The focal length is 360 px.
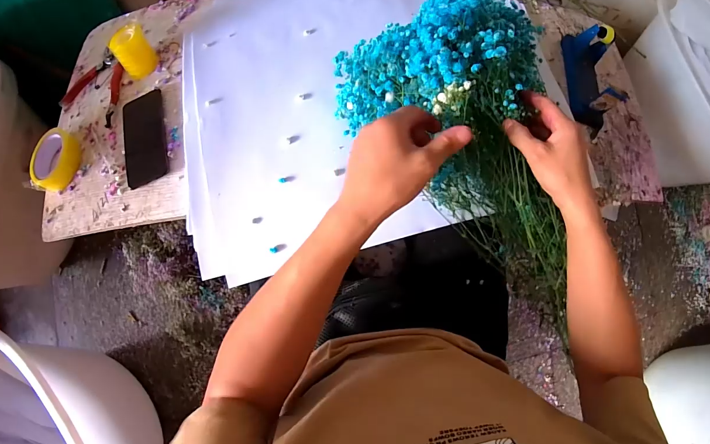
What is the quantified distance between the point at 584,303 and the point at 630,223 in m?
1.322

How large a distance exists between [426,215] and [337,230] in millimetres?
219

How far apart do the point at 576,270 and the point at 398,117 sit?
0.847 feet

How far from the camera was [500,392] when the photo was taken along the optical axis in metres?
0.320

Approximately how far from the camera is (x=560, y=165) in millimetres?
328

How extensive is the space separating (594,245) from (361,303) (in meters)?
0.287

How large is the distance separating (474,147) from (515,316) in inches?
34.95

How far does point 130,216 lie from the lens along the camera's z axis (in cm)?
47.9

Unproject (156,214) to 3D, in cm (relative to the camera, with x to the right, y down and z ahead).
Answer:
(-29.6, -2.1, 48.1)

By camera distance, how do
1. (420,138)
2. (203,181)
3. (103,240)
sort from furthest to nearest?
(103,240) > (203,181) > (420,138)

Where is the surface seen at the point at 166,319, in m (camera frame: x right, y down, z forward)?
(-0.632, 0.297, 1.043)

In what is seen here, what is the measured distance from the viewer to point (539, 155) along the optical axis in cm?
33.8

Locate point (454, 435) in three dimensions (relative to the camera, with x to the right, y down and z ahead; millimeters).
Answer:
(76, 166, 238)

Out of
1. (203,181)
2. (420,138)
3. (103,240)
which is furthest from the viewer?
(103,240)

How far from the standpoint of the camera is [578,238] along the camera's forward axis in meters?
0.338

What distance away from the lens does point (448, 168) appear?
39.9cm

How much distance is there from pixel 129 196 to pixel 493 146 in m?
0.520

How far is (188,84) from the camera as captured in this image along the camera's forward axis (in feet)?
1.653

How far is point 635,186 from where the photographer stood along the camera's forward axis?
1.826 feet

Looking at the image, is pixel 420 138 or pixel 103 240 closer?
pixel 420 138

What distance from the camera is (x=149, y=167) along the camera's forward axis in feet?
1.596
